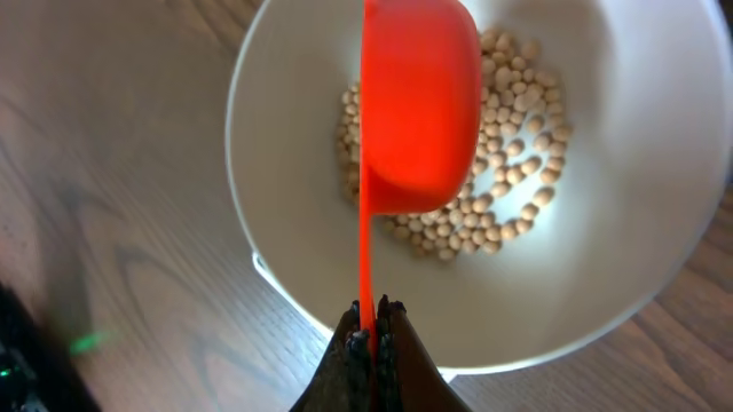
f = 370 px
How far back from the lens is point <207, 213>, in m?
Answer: ~0.299 metres
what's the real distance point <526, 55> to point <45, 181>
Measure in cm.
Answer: ~46.0 centimetres
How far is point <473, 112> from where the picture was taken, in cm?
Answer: ~9.2 centimetres
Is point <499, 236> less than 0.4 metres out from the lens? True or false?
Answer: True
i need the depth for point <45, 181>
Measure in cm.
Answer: ~38.2 centimetres
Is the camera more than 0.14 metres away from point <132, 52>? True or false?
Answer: True
